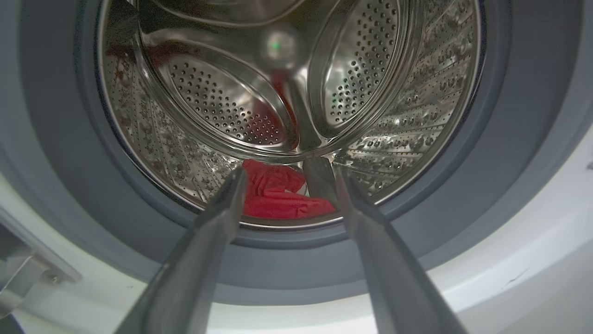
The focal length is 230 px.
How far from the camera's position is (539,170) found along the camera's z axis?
15.2 cm

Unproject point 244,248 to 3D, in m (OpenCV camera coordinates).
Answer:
(-0.054, 0.095, 0.246)

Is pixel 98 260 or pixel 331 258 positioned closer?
pixel 98 260

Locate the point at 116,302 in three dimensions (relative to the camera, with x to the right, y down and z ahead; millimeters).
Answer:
(-167, 133, 206)

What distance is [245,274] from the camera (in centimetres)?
21.9

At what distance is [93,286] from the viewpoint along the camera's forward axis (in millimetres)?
189

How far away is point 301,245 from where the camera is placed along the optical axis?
0.28 m

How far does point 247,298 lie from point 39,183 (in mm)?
180

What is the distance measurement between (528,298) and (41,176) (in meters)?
0.42

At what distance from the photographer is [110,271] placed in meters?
0.18

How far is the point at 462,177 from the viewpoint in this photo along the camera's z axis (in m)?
0.22

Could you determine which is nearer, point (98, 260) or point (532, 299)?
point (98, 260)

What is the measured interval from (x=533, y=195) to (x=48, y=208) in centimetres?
33.1

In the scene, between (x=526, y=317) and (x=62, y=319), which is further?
(x=526, y=317)

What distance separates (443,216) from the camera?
22.1 cm

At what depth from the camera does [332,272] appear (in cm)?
24.1

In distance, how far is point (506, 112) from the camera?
18.0 cm

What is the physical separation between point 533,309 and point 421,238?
0.499 feet

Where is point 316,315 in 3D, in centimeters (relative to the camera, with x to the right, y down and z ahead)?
(2.4, 17.3, 25.1)

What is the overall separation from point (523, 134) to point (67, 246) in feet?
1.15

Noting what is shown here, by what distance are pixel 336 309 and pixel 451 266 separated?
0.404 ft
